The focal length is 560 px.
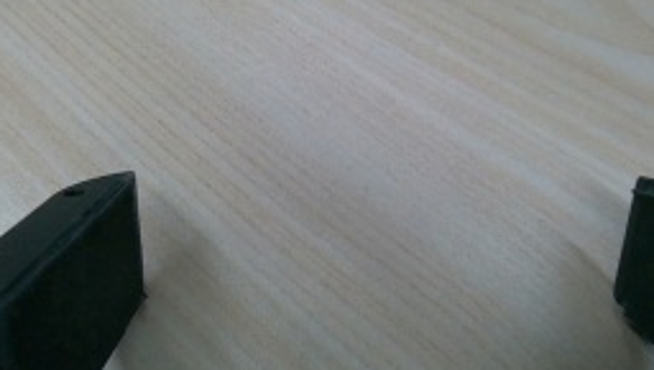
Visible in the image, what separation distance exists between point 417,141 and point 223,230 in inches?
1.67

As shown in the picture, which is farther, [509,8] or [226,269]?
[509,8]

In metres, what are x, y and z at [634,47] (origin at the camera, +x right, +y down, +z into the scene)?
(0.070, -0.031, 0.124)

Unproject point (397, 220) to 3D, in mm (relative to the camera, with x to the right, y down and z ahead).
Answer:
(13, 7, 105)

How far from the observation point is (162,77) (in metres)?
0.120

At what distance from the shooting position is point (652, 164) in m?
0.111

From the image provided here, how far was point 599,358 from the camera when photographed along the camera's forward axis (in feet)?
0.311

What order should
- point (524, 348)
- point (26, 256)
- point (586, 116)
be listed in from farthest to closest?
1. point (586, 116)
2. point (524, 348)
3. point (26, 256)

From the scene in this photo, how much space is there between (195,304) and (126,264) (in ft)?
0.071

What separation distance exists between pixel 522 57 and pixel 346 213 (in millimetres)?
55

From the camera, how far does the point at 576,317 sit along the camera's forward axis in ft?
0.320

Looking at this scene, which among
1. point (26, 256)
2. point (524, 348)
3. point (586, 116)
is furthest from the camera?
point (586, 116)

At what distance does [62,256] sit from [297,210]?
0.161 ft

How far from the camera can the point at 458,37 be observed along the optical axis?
0.125m

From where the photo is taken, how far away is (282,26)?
0.415 feet

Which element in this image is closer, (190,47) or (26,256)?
(26,256)

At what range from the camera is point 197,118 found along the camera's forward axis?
0.379 feet

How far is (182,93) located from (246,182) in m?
0.026

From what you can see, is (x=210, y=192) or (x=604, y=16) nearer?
(x=210, y=192)

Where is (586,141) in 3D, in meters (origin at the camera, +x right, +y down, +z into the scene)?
(0.053, -0.009, 0.113)

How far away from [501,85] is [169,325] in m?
0.083

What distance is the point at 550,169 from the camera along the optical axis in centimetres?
11.0

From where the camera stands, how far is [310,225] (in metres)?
0.105
